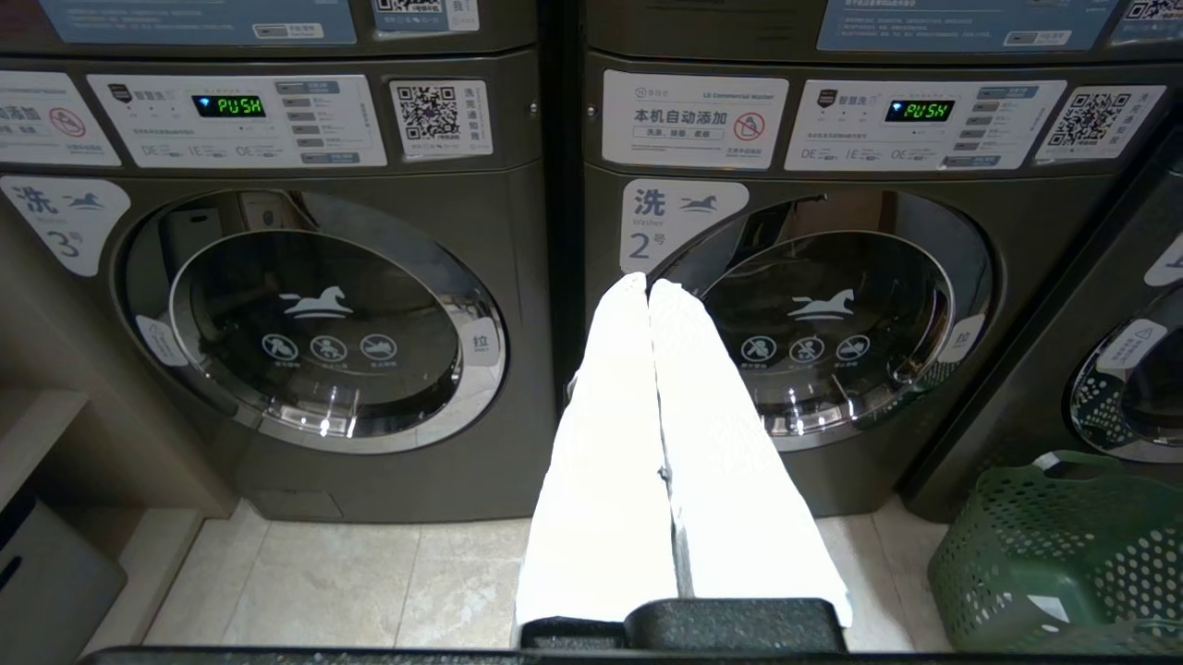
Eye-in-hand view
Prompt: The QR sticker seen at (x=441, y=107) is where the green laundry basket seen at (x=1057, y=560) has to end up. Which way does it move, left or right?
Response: left

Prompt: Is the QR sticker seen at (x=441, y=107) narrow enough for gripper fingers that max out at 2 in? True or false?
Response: False

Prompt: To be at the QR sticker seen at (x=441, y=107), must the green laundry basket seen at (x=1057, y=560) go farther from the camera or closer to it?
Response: closer

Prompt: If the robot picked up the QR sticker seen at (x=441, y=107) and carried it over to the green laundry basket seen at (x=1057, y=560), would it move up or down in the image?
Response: down

